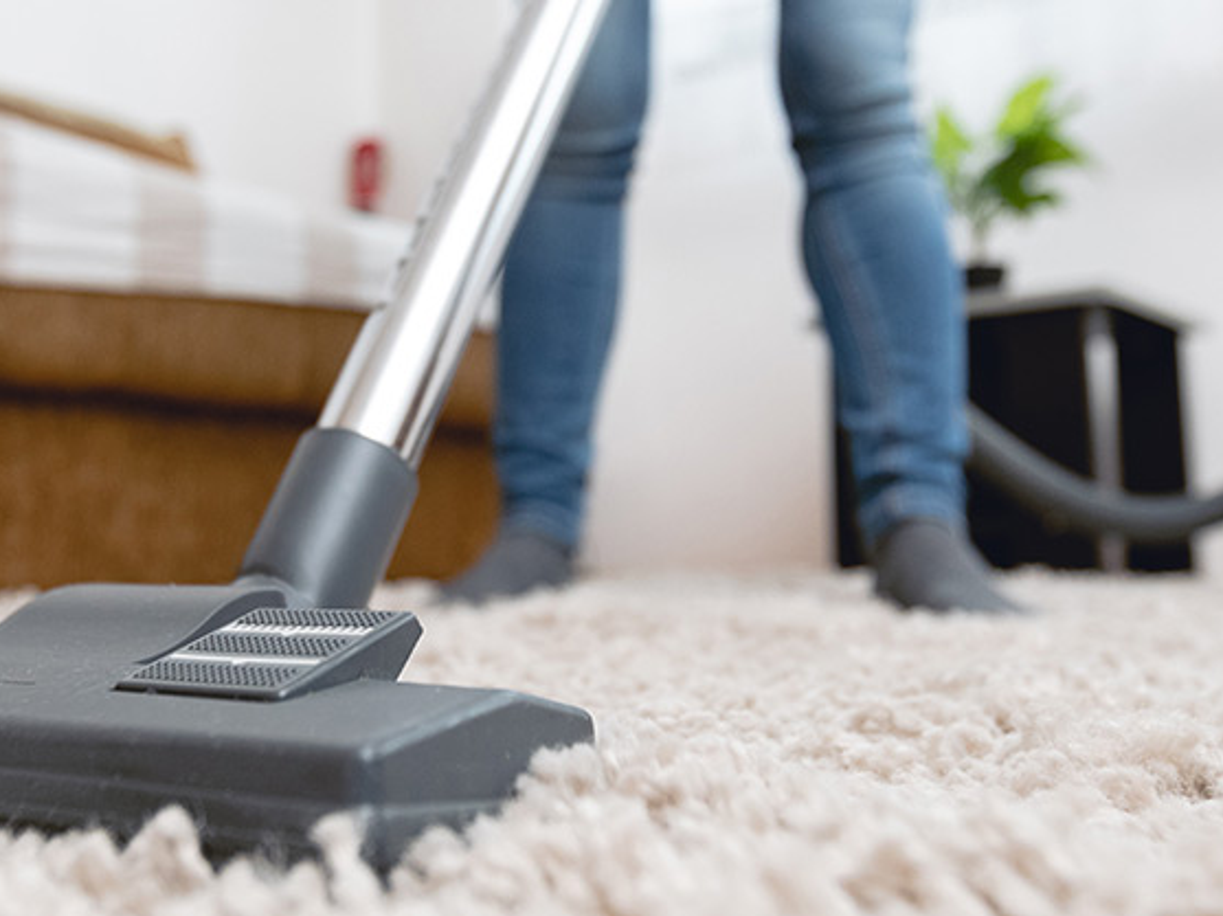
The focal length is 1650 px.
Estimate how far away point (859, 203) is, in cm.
101.0
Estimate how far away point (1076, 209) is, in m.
1.87
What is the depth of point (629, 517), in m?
2.22
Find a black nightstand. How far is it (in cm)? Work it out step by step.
Pixel: (1068, 416)
Edge pixels: (855, 565), (1164, 317)
Span in pixels = sqrt((1164 - 855)^2 + (565 - 317)^2) = 396 px
Physical span: about 39.2 cm
Distance from the camera = focal length * physical span / span in pixels = 1650 * 39.2 / 396 = 163.3 cm
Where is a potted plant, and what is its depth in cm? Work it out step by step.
Pixel: (1004, 170)
Edge pixels: (962, 277), (1048, 77)
Span in pixels = sqrt((1048 - 962)^2 + (277 - 77)^2) = 218 px
Physical span: about 22.0 cm
Distance from the camera = focal length * physical span / span in pixels = 1650 * 22.0 / 218 = 166.5 cm
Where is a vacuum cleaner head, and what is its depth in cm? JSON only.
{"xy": [91, 721], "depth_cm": 46.8}
